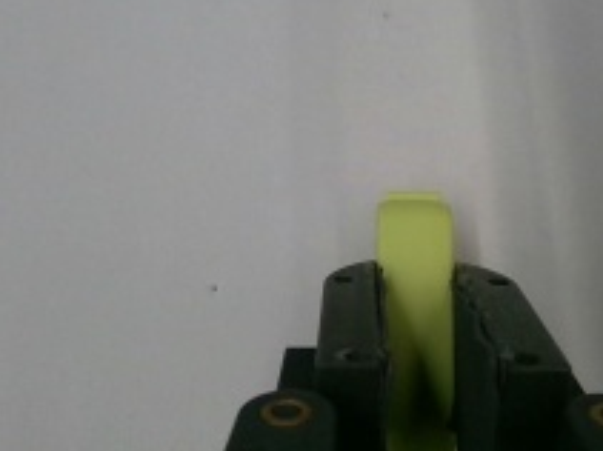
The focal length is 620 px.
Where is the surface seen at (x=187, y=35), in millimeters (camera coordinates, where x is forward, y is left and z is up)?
(149, 26, 43)

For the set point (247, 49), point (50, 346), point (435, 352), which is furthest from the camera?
point (247, 49)

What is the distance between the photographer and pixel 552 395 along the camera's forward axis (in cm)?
6.6

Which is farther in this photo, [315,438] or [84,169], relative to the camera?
[84,169]

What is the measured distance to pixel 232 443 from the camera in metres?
0.061

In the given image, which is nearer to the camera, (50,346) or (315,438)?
(315,438)

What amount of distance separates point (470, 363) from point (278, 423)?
0.029m

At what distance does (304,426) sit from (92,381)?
2.81 inches

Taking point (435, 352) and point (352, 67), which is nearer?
point (435, 352)

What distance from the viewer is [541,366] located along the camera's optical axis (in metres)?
0.067

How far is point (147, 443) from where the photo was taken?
0.383 ft

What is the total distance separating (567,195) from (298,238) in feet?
0.186

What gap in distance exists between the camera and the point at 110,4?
15.4cm

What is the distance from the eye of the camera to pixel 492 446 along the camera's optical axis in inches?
2.70

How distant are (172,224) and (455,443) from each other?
0.245ft

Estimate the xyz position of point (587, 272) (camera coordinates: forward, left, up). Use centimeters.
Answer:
(12.0, -5.7, -0.9)

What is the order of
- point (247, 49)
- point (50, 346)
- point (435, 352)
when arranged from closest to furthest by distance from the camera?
point (435, 352) → point (50, 346) → point (247, 49)

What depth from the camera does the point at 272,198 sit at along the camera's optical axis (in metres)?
0.132

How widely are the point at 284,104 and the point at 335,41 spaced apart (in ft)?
0.065

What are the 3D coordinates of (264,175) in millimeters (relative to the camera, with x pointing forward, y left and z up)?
(134, 8, 10)

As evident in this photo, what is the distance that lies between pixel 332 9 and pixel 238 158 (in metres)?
0.043

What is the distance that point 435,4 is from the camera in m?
0.146

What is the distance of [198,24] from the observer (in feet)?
0.491
